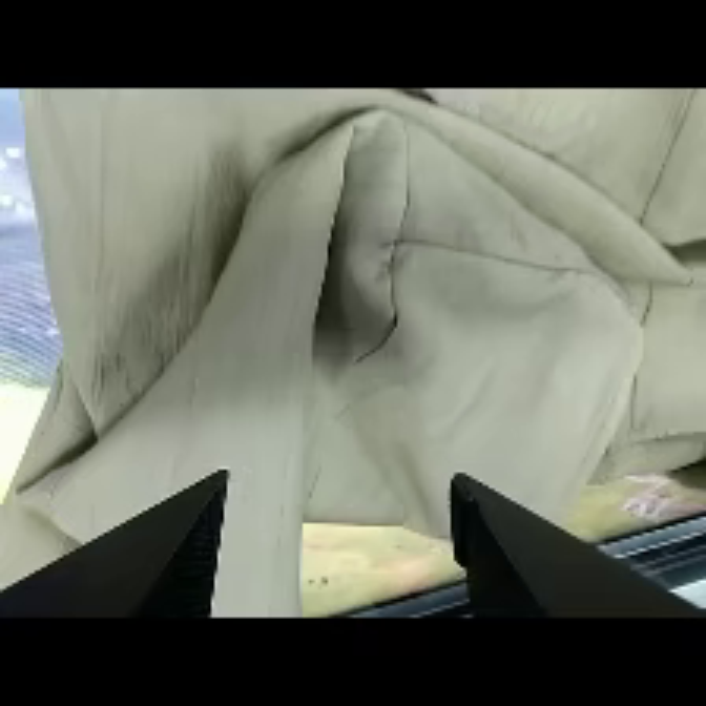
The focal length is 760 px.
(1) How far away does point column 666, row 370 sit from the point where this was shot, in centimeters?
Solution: 34.6cm.
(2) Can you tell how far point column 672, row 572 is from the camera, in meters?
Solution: Close to 0.435m.
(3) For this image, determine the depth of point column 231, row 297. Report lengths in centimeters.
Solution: It's about 25.0cm away.
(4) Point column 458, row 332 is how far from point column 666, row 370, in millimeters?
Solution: They're about 127mm apart.
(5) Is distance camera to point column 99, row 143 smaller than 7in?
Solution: no
